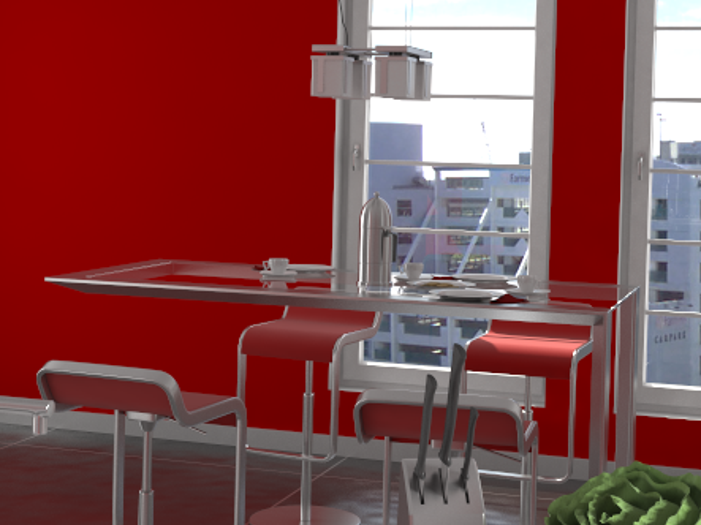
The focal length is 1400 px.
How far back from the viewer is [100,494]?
570 centimetres

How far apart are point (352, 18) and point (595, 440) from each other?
10.4ft

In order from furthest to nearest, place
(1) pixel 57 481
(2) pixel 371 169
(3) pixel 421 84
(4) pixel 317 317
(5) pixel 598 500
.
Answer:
(2) pixel 371 169 > (1) pixel 57 481 > (4) pixel 317 317 > (3) pixel 421 84 > (5) pixel 598 500

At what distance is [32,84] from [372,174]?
177 centimetres

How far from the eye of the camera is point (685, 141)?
6.05m

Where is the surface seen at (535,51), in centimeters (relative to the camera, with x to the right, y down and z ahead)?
(83, -94, 620)

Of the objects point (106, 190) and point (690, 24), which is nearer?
point (690, 24)

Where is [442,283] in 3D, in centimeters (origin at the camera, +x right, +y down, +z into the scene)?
(28, 6, 428)

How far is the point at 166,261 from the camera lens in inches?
195

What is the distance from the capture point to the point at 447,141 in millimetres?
6375

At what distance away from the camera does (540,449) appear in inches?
245

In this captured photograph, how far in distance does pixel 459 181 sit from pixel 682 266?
41.6 inches

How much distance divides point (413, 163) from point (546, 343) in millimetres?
1650

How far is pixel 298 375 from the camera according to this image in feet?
21.5

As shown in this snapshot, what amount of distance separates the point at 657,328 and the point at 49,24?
3230 mm

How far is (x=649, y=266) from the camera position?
20.1ft

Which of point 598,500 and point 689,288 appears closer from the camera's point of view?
point 598,500

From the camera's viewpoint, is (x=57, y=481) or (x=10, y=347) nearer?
(x=57, y=481)

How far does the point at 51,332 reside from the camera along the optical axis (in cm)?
692

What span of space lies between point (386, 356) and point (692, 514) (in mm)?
5027

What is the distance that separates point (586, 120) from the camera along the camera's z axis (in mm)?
6052

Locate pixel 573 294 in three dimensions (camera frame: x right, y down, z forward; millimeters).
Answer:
(665, 95, 4193)

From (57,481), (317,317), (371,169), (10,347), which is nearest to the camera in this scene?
(317,317)
